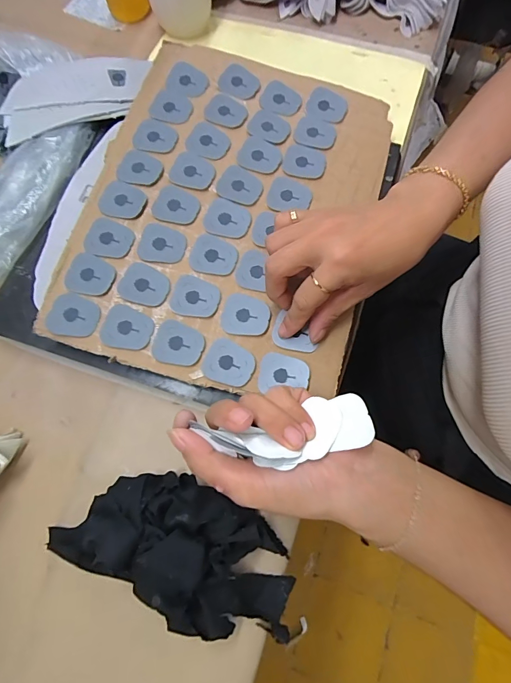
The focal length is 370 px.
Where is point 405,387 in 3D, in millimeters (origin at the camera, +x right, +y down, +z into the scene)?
(153, 46, 380)

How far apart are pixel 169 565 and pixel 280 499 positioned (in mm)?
93

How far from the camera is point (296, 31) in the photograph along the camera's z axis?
42.3cm

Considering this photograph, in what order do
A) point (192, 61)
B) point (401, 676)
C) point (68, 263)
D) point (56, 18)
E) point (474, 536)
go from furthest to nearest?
point (401, 676), point (56, 18), point (192, 61), point (68, 263), point (474, 536)

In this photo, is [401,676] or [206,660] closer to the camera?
[206,660]

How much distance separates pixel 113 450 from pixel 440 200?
31.9 cm

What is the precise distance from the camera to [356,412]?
0.230 m

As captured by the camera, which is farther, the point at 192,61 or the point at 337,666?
the point at 337,666

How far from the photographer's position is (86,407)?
0.319 m

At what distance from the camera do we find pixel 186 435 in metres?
0.231

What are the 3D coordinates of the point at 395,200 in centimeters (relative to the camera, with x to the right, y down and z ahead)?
(10.5, -10.6, 27.1)

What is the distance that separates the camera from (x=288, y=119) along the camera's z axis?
1.122 feet

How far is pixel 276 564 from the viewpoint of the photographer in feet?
0.952

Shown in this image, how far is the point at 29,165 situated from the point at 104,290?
15.3cm

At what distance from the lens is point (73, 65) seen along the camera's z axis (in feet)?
1.188

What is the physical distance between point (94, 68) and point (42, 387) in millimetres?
321

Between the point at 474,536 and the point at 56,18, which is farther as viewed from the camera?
the point at 56,18

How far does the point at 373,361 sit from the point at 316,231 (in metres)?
0.197

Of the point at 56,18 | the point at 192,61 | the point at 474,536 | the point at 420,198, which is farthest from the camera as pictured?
the point at 56,18

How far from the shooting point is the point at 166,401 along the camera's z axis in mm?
321

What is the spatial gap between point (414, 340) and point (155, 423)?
269 mm

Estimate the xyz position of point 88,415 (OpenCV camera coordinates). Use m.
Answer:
(-0.143, 0.062, 0.318)

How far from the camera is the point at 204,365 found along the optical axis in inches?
11.38
